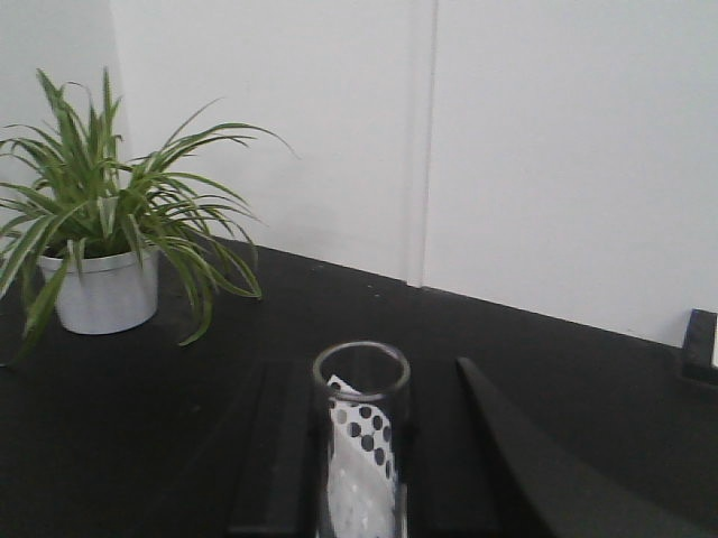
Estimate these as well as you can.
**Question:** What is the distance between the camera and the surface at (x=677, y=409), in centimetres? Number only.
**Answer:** 70.4

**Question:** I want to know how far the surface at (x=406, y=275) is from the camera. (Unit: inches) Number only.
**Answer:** 40.9

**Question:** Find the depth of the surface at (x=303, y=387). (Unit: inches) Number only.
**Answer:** 4.3

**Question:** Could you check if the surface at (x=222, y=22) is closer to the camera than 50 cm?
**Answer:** Nope.

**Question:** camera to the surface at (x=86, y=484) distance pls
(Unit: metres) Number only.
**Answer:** 0.559

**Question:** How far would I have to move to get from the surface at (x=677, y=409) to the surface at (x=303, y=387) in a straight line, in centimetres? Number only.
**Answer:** 74.6

